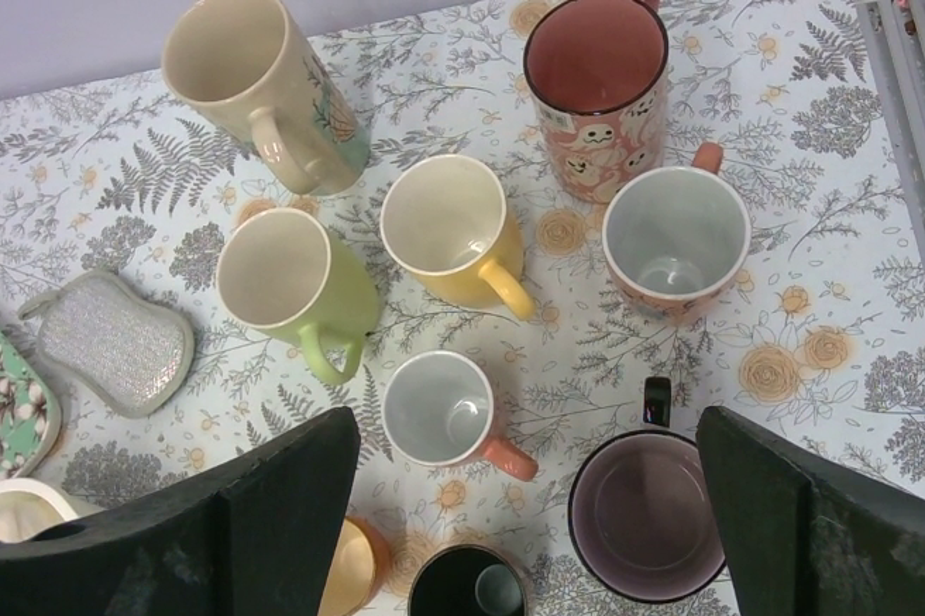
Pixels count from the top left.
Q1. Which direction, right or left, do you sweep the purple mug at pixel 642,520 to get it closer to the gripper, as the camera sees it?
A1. left

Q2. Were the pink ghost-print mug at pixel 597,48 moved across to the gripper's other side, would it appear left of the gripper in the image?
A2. yes

